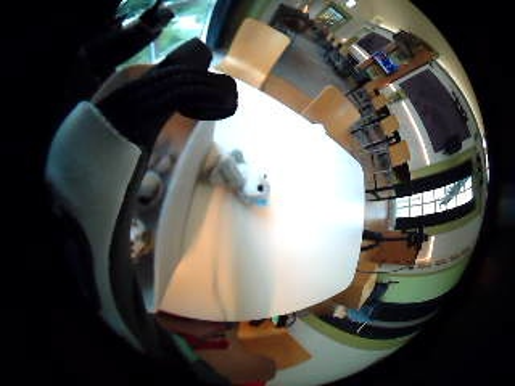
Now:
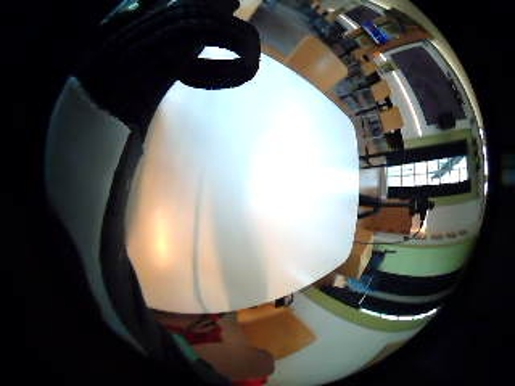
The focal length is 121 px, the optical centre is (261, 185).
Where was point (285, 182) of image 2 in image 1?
[304, 221]
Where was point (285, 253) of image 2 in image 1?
[298, 275]
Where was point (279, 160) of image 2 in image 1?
[301, 204]
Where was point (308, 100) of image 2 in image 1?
[325, 152]
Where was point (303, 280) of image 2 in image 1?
[309, 300]
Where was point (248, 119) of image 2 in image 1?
[282, 172]
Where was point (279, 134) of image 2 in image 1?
[302, 184]
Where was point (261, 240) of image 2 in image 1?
[282, 263]
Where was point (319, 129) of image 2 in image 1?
[332, 177]
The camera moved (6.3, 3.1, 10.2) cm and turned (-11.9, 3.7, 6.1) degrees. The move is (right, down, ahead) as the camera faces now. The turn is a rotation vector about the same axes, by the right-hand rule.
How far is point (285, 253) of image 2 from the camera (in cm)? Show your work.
Same point in image 1: (298, 275)
Lens distortion: too large to triangulate
Estimated depth ≈ 30.0 cm
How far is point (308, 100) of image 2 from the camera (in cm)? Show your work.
Same point in image 1: (325, 152)
Lens distortion: too large to triangulate
Estimated depth ≈ 35.5 cm
